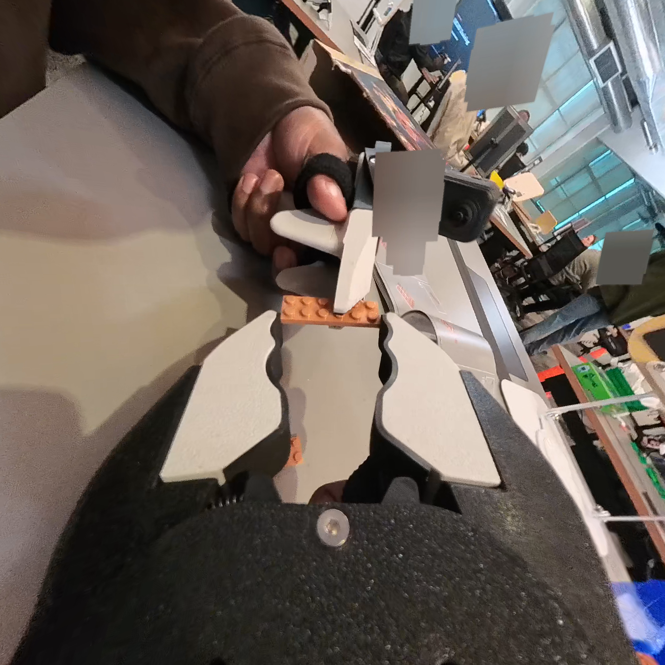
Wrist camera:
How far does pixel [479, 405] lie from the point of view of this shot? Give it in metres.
0.08 m or so.
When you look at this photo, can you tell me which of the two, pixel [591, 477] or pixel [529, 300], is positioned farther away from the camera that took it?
That would be pixel [529, 300].
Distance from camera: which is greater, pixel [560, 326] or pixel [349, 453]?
It's pixel [560, 326].
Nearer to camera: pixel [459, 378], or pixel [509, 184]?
Pixel [459, 378], by the look of it.
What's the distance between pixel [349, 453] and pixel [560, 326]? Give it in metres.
~3.56 m
